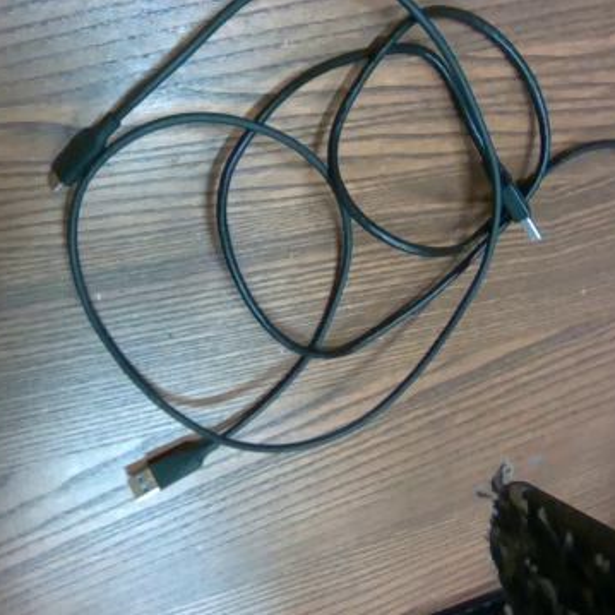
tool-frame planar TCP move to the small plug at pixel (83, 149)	5.9 cm to the left, 3.0 cm up
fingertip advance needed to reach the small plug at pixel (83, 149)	16.4 cm
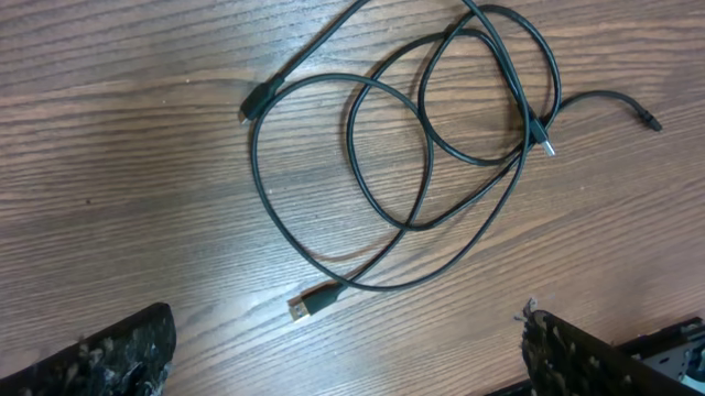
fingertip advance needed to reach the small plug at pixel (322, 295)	15.4 cm
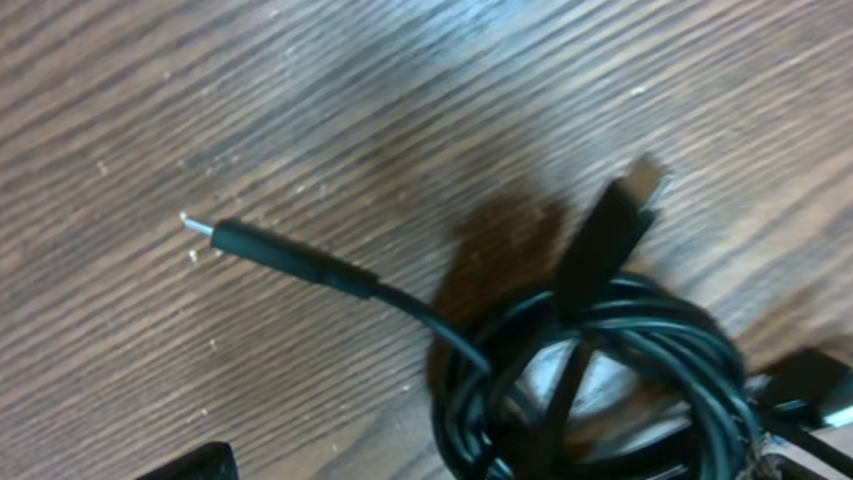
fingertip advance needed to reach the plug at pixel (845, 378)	6.7 cm
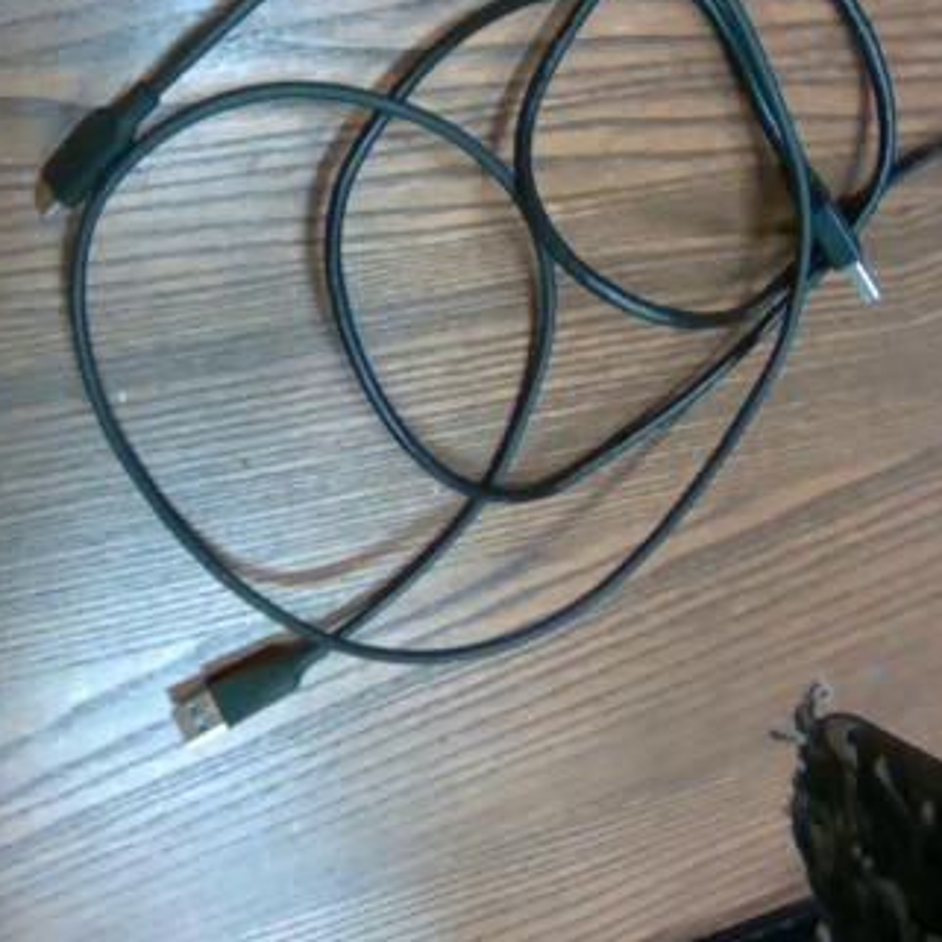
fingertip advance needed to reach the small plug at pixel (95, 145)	16.4 cm
